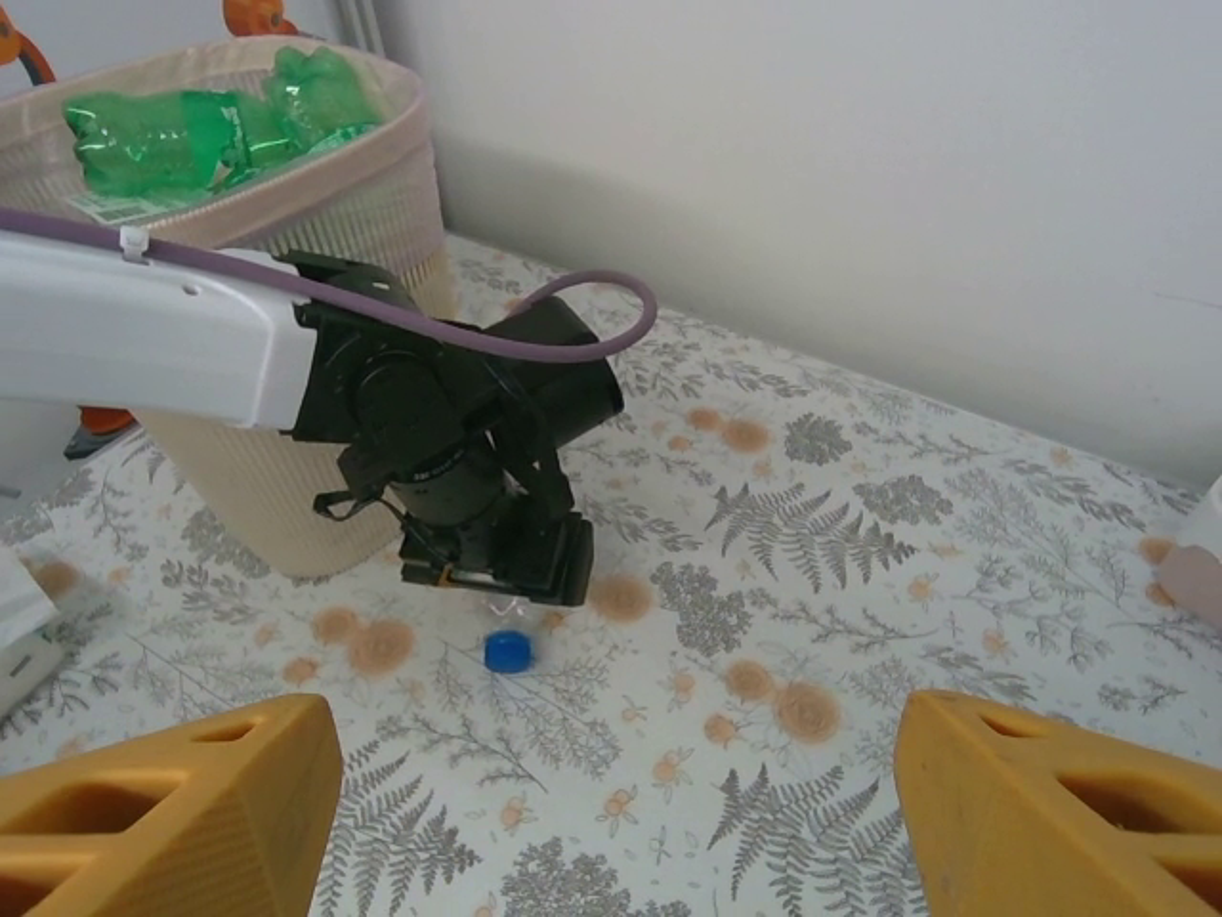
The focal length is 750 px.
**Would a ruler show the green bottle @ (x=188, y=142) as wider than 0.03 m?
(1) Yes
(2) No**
1

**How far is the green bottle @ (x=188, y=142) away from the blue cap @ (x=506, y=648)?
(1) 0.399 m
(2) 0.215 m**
1

